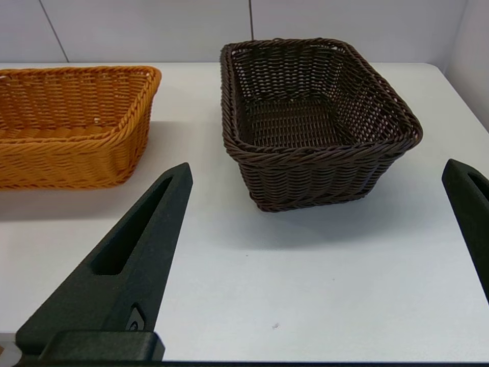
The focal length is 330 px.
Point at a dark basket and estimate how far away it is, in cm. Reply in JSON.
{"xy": [320, 125], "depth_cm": 48.6}
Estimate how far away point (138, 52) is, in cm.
67.8
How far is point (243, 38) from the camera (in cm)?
65.0
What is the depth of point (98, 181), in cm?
38.5
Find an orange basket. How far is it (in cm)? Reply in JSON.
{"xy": [55, 121], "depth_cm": 48.5}
